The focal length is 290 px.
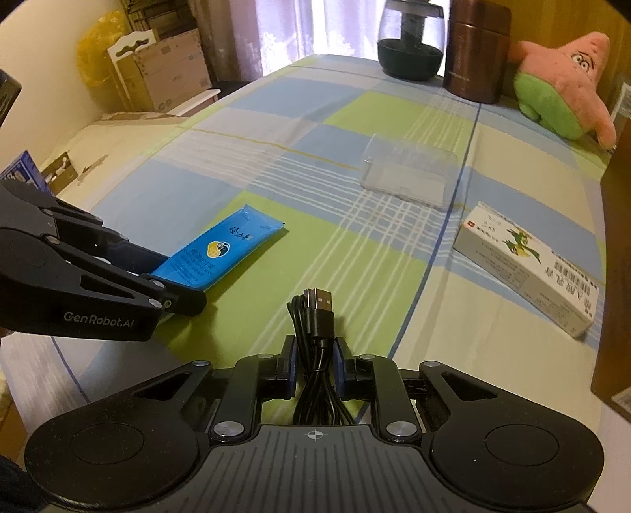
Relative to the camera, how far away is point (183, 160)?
307 millimetres

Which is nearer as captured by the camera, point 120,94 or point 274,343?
point 274,343

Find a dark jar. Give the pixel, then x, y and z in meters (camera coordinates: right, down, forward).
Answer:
[410,43], at (0.170, -0.406, 0.387)

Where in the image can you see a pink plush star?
(564, 87)

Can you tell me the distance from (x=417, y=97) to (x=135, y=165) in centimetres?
42.2

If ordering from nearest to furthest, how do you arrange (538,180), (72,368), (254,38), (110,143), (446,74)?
(72,368) < (538,180) < (446,74) < (110,143) < (254,38)

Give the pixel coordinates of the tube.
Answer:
[224, 245]

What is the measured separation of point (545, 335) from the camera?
15.9 cm

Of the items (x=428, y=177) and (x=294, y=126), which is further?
(x=294, y=126)

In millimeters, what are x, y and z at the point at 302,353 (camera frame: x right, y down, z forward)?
(-6, 37, 132)

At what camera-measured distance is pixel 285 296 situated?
19.5 cm

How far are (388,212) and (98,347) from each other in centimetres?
25.6

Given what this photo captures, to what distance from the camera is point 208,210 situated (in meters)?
0.25

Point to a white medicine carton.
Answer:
(524,264)

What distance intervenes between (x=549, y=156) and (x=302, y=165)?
1.125 ft

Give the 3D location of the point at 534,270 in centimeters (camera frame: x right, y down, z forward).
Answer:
(15.0, -0.1, 16.1)

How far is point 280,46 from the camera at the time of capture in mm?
1343

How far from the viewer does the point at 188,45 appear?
1.12 metres

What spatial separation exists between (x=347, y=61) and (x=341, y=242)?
1.688 feet

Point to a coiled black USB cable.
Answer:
(315, 324)

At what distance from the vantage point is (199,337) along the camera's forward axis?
18.0 centimetres

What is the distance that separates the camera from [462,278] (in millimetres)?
194

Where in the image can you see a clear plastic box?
(410, 174)
